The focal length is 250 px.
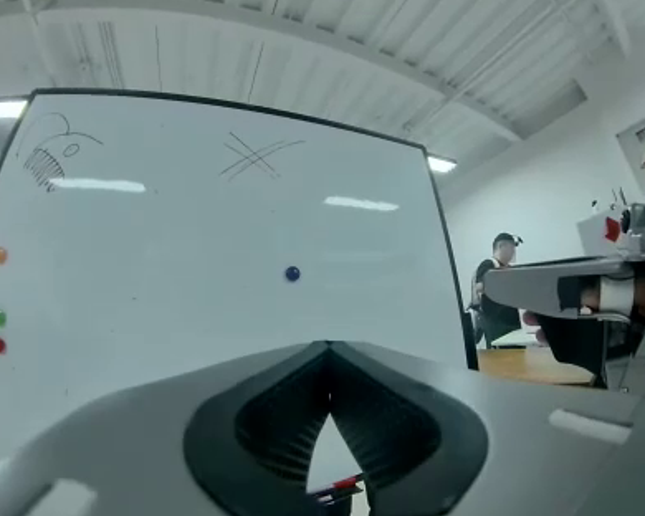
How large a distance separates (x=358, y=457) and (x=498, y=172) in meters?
3.788

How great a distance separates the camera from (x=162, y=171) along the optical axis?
0.447 meters

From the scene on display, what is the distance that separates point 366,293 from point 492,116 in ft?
9.195

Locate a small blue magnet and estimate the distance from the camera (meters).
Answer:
[291,273], 0.511 meters

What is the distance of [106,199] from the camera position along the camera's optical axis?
0.391 m

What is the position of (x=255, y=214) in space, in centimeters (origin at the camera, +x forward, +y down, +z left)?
(50.8, -9.0, 14.1)

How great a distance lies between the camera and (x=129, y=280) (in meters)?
0.388

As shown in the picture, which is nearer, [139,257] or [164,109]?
[139,257]

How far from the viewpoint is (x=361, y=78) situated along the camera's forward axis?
5.741 feet

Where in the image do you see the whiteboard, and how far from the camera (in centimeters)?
(197, 285), 43.5 centimeters

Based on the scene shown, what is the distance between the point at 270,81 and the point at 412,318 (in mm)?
2049

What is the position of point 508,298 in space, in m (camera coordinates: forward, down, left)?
(0.156, 0.033, -0.134)

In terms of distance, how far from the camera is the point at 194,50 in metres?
1.304

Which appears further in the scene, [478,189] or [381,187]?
[478,189]

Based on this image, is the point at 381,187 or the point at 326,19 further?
the point at 326,19

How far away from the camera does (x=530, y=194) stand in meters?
2.476

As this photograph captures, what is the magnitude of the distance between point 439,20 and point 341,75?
87.8 cm

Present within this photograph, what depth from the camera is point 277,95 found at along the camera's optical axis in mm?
1872

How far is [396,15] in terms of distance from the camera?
1219 mm
